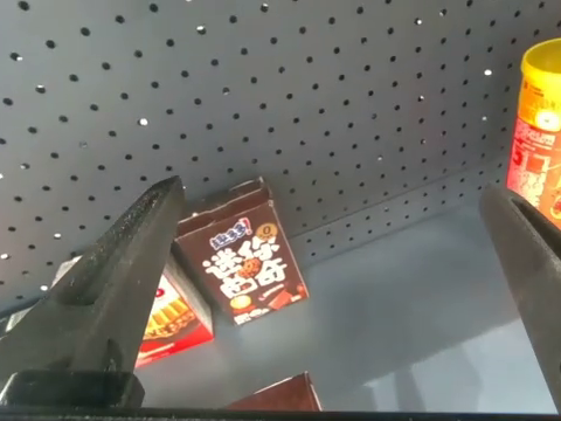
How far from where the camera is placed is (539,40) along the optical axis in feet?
1.198

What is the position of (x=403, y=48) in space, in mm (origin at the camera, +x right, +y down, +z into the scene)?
(110, -144, 339)

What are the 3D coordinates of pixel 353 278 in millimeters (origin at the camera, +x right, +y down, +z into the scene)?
(85, 80, 441)

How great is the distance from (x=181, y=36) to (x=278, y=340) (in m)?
0.301

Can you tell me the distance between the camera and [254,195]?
35.3 centimetres

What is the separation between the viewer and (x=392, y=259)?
44.6 centimetres

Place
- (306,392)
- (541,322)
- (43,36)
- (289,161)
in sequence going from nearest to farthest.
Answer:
(541,322) → (306,392) → (43,36) → (289,161)

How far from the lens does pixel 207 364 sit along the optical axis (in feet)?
1.352

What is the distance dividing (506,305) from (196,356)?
32.7 centimetres

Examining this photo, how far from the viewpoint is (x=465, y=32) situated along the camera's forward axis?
13.59 inches

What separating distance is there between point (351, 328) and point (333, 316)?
0.024 meters

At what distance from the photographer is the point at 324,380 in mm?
361

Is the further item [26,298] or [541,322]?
[26,298]

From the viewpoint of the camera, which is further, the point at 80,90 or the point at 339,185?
the point at 339,185

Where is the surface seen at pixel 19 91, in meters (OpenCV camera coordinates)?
(-0.188, -0.086, 0.288)

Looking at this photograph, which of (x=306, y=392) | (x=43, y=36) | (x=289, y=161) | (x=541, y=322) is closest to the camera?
(x=541, y=322)

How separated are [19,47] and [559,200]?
446 mm

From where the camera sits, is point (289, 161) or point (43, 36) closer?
point (43, 36)

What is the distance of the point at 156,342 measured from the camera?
40.8cm

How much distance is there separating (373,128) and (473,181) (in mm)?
169

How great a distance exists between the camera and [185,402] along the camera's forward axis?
386mm

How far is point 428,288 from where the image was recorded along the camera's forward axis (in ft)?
1.324

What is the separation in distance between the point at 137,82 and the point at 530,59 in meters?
0.308
